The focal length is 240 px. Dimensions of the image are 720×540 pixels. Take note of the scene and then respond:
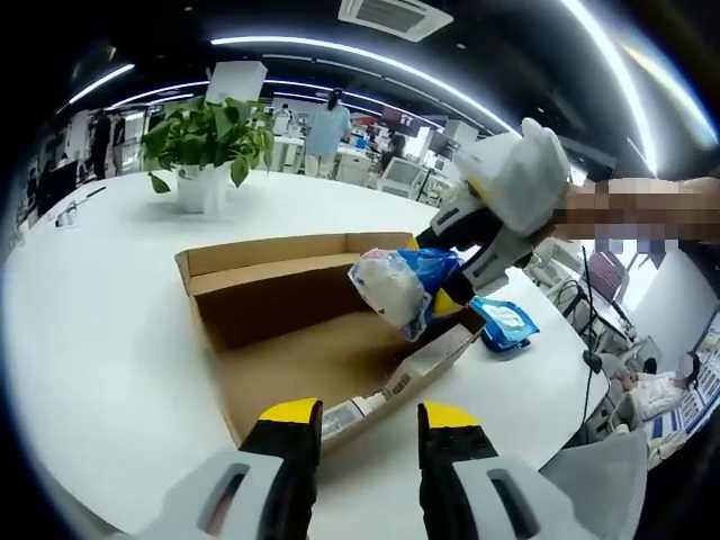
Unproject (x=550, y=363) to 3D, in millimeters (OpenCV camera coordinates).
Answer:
(398, 157, 397)

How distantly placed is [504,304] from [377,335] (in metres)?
0.31

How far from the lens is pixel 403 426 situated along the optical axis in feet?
0.74

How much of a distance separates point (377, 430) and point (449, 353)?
4.40 inches

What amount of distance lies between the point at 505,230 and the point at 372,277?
0.409 ft

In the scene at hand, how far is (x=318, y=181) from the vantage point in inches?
36.00

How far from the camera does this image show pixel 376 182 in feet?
8.27

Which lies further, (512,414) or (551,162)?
(512,414)

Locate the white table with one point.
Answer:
(101, 338)

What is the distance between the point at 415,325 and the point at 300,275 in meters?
0.12

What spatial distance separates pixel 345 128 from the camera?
2.21m

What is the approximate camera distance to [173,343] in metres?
0.20

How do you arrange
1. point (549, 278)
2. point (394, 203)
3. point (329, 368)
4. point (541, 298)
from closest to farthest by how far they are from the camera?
point (329, 368), point (541, 298), point (394, 203), point (549, 278)

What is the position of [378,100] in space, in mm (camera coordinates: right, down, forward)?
(195, -4776, 4457)

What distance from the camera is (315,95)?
161.56 inches

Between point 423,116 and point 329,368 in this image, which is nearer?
point 329,368

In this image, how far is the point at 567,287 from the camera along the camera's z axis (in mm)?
868

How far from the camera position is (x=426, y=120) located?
16.122 feet
